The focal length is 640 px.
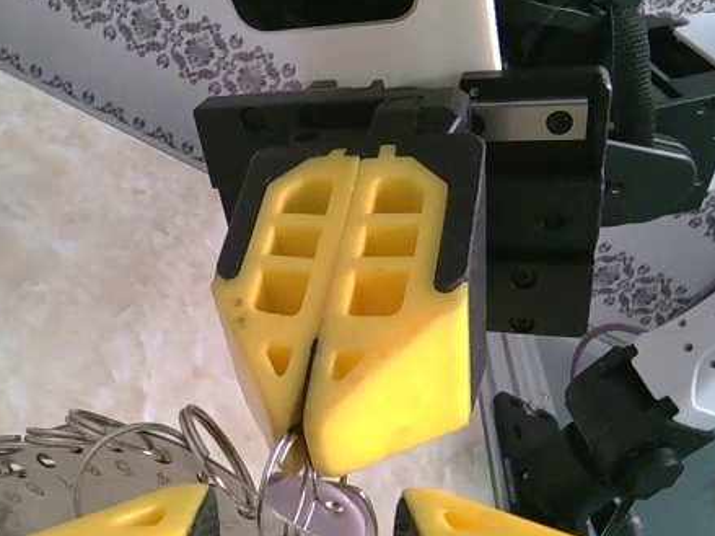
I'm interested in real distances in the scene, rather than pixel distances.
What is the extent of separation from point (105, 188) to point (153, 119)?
18.9 centimetres

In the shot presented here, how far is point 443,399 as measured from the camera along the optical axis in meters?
0.121

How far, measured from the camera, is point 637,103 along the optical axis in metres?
0.223

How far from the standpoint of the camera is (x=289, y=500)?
12.2 centimetres

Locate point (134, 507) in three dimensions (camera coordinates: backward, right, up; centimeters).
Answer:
(-8.0, -2.9, -3.1)

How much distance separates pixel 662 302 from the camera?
81.1 centimetres

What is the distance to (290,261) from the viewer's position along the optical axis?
4.98 inches

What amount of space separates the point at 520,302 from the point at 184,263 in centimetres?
38.8

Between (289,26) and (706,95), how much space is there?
17.1 cm

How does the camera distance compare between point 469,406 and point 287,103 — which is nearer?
point 469,406

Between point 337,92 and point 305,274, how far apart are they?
0.187 feet

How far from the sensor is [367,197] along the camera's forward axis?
13.2 cm

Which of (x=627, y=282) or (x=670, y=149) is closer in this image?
(x=670, y=149)

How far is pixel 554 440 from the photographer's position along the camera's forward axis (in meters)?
0.523

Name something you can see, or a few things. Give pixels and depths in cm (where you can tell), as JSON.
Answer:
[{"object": "key", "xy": [342, 520], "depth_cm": 13.0}, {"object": "silvery keyring", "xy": [61, 476]}]

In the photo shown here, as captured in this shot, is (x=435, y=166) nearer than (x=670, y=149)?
Yes

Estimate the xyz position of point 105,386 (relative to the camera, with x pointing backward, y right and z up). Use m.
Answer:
(-0.392, -0.160, -0.075)

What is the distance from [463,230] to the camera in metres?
0.122
